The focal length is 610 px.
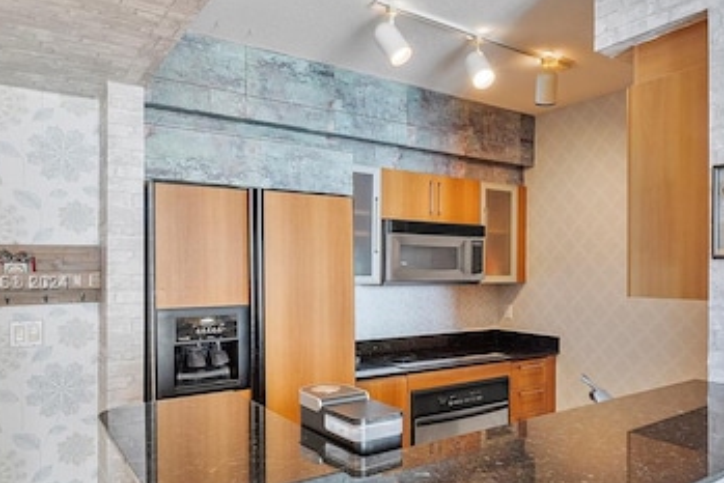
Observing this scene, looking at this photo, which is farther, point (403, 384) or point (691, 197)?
point (403, 384)

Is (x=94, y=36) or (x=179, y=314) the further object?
(x=179, y=314)

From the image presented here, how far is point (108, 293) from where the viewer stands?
9.52 feet

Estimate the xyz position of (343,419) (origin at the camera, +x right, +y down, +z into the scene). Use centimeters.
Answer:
(-4, 42, 142)

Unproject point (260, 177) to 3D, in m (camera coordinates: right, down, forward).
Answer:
(-0.52, -0.34, 3.47)

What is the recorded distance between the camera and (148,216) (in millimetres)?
2963

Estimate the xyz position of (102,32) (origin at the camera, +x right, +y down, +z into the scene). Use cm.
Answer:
(-87, -72, 236)

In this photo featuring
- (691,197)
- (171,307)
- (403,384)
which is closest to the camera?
(691,197)

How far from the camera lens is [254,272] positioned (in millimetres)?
3075

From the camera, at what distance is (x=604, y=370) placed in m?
3.67

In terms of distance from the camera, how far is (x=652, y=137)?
82.5 inches

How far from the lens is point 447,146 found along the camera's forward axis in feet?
13.0

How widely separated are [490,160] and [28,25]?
277 cm

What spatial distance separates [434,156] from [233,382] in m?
1.97

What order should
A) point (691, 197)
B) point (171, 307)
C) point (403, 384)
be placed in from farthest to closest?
point (403, 384), point (171, 307), point (691, 197)

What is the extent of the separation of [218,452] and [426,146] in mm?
2748

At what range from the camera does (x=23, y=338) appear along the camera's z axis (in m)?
2.99

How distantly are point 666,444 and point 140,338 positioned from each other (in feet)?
7.68

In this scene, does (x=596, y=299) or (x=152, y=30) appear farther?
(x=596, y=299)

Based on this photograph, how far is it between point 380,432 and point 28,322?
2227 millimetres

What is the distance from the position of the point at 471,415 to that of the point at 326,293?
125 cm

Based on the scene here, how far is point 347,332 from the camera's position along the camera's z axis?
3.30m

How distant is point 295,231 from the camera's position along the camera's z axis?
3.19 metres
